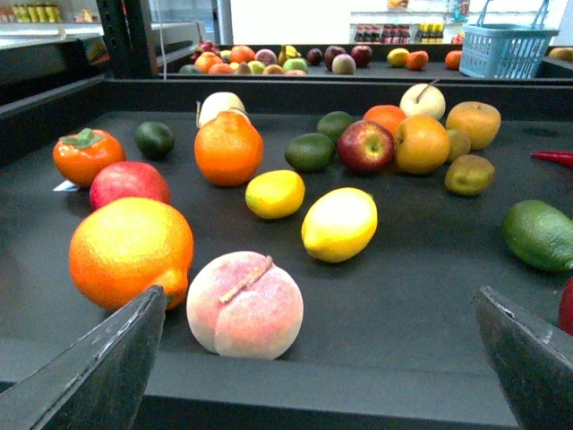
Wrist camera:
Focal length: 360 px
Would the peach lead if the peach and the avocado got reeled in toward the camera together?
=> yes
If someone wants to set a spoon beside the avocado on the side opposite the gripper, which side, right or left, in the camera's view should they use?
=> right
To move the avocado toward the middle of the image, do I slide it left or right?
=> left
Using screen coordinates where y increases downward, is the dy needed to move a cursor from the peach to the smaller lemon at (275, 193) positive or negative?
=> negative
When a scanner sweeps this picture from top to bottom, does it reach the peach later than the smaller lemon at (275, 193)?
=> yes
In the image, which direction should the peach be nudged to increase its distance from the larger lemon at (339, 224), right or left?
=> left
